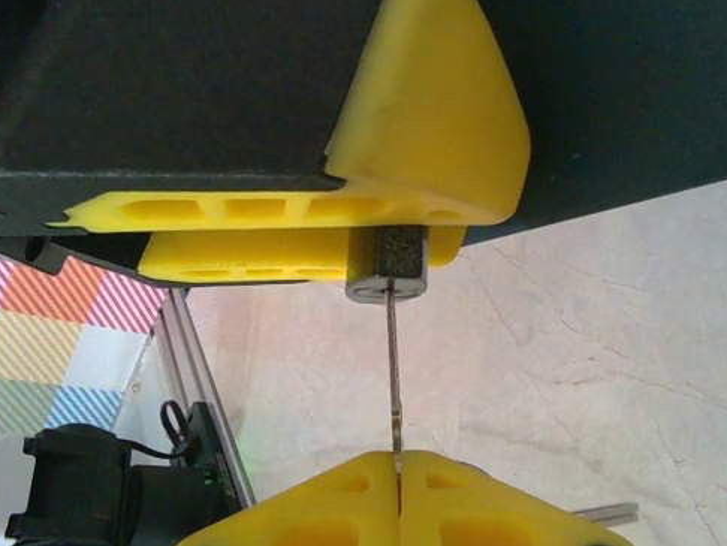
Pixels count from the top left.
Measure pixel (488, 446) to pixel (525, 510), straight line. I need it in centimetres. roughly 20.4 centimetres
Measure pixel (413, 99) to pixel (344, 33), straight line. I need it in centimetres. roughly 1.1 centimetres
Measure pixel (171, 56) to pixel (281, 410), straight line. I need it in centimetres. roughly 38.6 centimetres
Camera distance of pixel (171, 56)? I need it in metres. 0.061 metres, roughly.
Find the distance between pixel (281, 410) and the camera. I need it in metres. 0.425 metres or so.
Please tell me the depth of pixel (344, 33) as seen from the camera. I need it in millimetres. It's roughly 65 millimetres from the lens.
